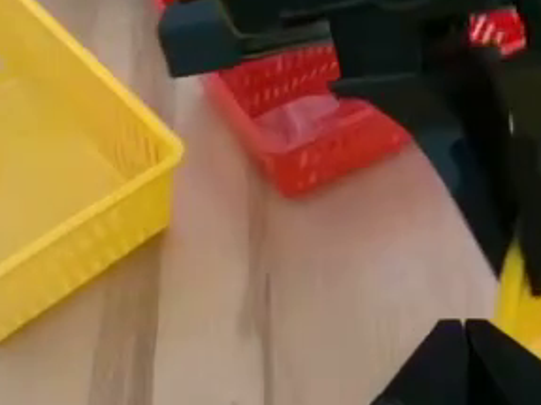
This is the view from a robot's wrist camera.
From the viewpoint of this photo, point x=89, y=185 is 30.8 cm away.
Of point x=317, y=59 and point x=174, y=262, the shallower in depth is point x=174, y=262.
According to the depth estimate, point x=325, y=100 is 33.2 cm from the camera.
